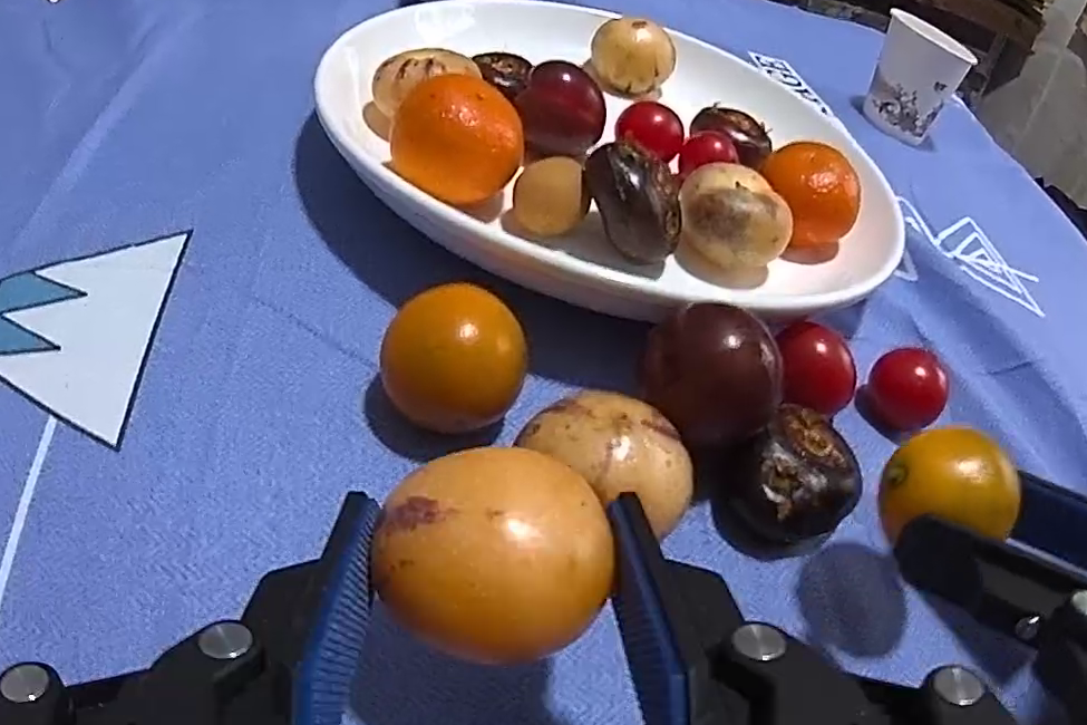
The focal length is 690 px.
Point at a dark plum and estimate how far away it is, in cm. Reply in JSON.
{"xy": [710, 370], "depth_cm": 16.3}
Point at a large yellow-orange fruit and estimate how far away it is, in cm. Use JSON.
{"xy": [493, 551], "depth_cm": 10.0}
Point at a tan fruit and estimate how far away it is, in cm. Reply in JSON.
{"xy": [612, 453], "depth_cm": 14.9}
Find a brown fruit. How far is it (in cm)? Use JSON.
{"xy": [792, 485], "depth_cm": 16.5}
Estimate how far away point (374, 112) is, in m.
0.268
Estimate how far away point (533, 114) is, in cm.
26.0
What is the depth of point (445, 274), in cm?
23.1
